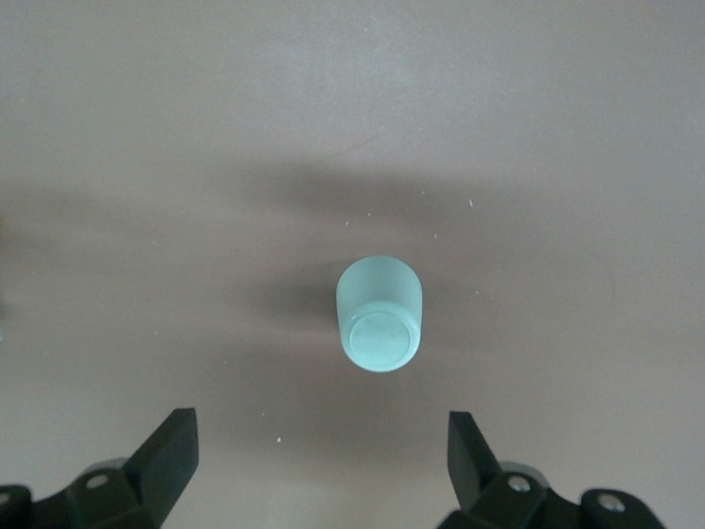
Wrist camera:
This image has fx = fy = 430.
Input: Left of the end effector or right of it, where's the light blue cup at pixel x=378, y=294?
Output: That's right.
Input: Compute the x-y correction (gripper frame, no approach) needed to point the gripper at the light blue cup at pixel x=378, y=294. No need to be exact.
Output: Move the gripper 0.03 meters right and 0.02 meters up.
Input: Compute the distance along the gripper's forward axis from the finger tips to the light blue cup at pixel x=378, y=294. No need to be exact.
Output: 0.15 meters forward.
